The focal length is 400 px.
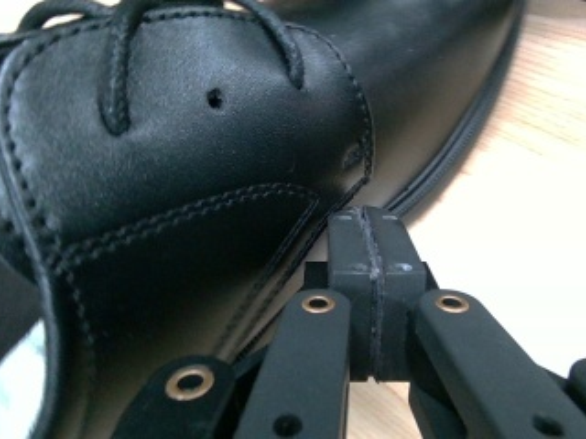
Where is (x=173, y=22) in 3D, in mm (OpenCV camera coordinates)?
(-22, -36, 74)

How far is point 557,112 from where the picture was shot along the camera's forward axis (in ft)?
0.482

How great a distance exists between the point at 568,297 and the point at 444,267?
40 millimetres

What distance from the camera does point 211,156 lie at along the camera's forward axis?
0.076 meters

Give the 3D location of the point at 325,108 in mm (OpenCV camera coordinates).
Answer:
(7, -25, 89)

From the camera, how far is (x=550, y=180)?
0.138 m

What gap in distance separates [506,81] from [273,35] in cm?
12.1

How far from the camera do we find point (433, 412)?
0.066 meters

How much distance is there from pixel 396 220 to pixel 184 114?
0.055m

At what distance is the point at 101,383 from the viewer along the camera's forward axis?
0.236 ft

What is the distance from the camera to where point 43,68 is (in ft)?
0.216

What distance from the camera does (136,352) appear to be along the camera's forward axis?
7.5 cm

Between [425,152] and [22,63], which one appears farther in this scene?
[425,152]

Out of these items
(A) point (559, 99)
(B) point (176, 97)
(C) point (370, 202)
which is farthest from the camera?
(A) point (559, 99)

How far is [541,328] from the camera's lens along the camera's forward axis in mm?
122

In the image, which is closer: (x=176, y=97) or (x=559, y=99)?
(x=176, y=97)

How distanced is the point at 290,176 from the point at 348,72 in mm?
29
